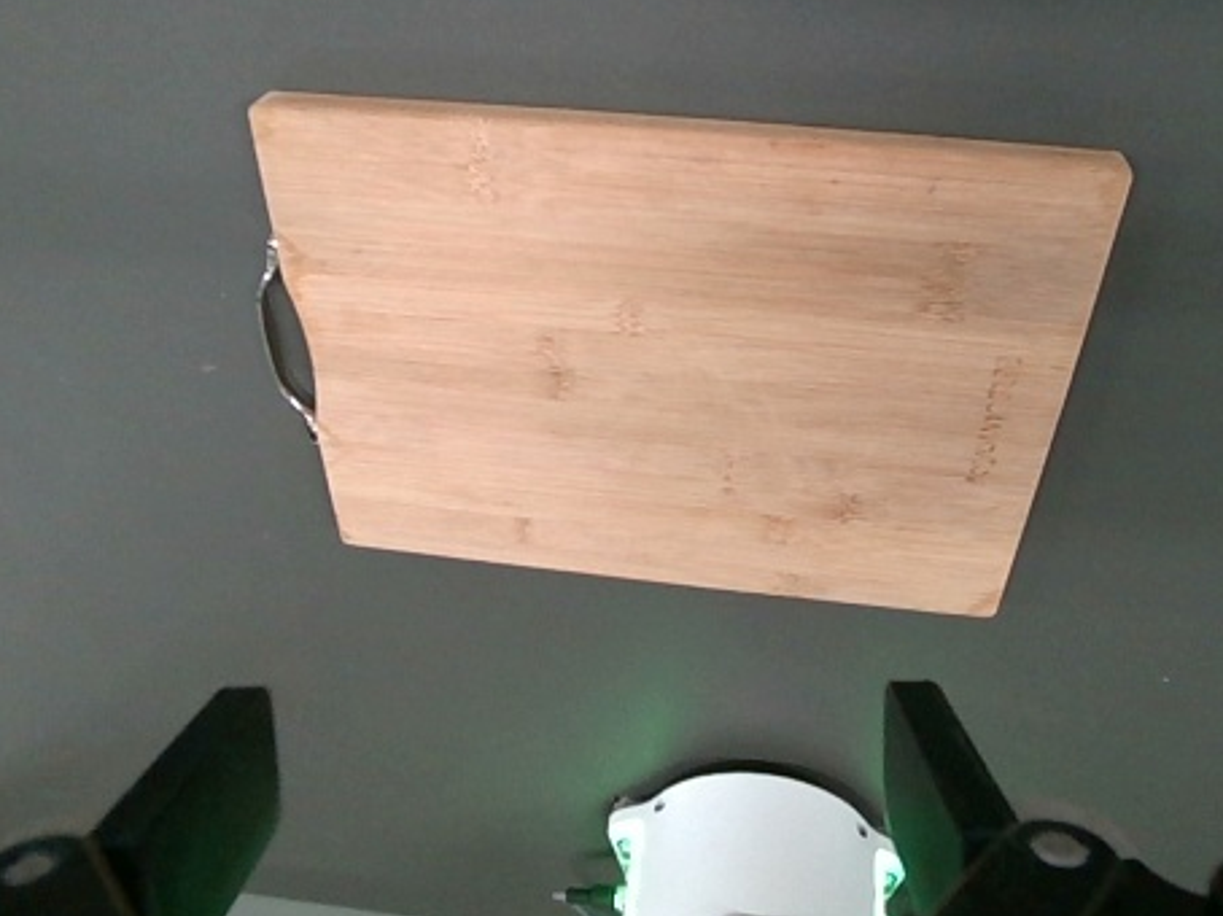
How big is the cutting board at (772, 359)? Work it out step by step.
True size ≈ 32.4 cm
Edge pixels: (301, 319), (1066, 385)
Size in pixels = √((1066 − 301)² + (385 − 319)²) = 768 px
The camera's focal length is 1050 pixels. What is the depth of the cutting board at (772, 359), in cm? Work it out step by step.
Depth = focal length × true size / size in pixels = 1050 × 32.4 / 768 = 44.3 cm
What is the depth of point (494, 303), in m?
0.437
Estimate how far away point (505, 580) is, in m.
0.556
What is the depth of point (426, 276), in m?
0.434
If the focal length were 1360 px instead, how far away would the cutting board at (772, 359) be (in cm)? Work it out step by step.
Depth = focal length × true size / size in pixels = 1360 × 32.4 / 768 = 57.4 cm
